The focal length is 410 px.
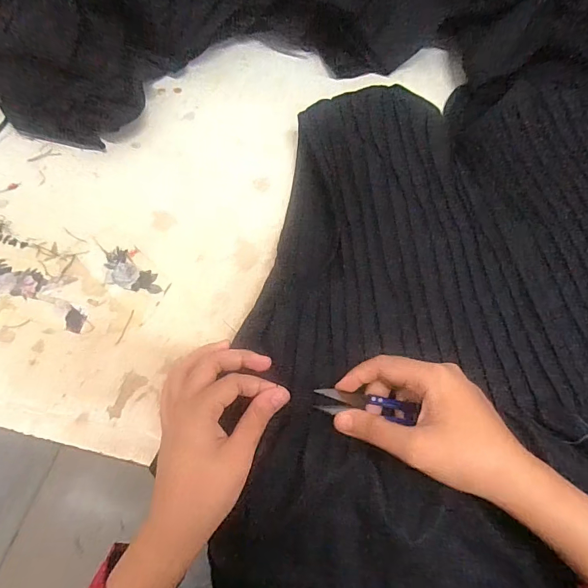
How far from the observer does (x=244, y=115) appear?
0.471m

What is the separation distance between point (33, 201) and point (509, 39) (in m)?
0.526

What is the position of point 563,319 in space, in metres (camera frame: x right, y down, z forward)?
(0.223, 0.021, 0.338)

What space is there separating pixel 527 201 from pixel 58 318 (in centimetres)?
42.6

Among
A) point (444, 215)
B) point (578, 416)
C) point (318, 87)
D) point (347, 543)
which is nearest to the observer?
point (347, 543)

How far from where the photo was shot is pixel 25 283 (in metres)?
0.348

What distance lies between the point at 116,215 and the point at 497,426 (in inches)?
14.06

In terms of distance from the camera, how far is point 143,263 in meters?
0.364

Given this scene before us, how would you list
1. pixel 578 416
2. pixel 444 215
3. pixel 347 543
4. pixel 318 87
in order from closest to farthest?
pixel 347 543 → pixel 578 416 → pixel 444 215 → pixel 318 87

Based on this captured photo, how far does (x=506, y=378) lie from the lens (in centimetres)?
32.2

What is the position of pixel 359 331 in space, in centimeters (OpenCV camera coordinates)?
(5.4, 3.2, 33.9)

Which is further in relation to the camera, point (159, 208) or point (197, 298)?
point (159, 208)

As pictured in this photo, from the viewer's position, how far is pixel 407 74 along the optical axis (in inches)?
19.89

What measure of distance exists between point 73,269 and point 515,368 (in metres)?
0.380

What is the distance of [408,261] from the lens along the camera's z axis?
1.187ft

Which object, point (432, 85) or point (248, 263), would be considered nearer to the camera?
point (248, 263)

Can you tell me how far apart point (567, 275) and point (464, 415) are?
186mm

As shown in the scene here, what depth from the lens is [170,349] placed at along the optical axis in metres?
0.328

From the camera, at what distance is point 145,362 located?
322mm

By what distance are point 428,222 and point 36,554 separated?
1.064 metres

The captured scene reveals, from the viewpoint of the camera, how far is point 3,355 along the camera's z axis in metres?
0.317

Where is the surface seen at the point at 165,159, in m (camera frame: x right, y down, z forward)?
(-0.133, -0.140, 0.423)

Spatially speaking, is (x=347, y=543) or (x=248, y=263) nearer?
(x=347, y=543)
